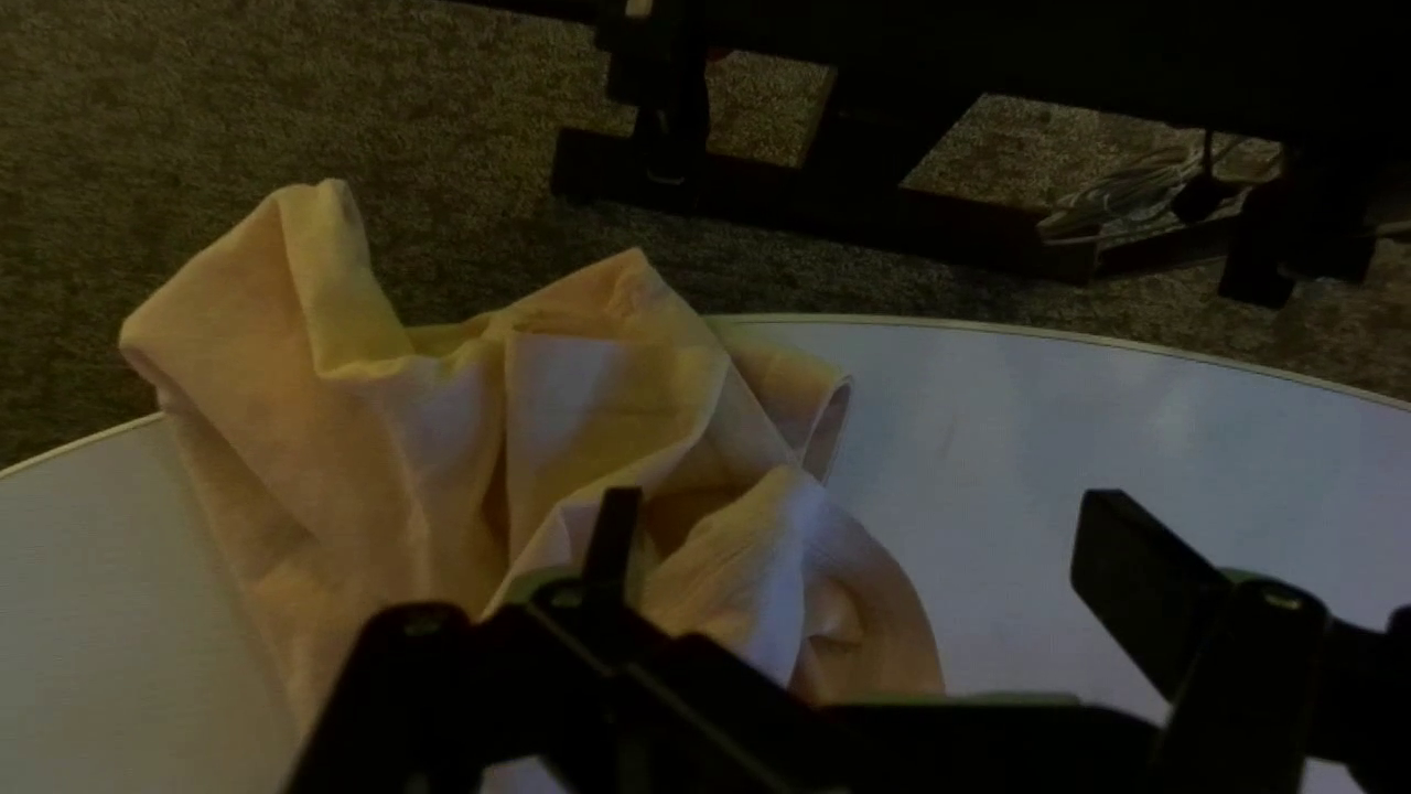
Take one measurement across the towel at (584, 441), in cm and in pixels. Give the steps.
True size ≈ 21.1 cm
Opposite edges: (184, 463), (841, 427)
Size in pixels = √((841 − 184)² + (463 − 427)²) = 658 px
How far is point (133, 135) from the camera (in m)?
1.011
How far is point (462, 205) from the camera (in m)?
0.992
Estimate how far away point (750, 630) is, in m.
0.195
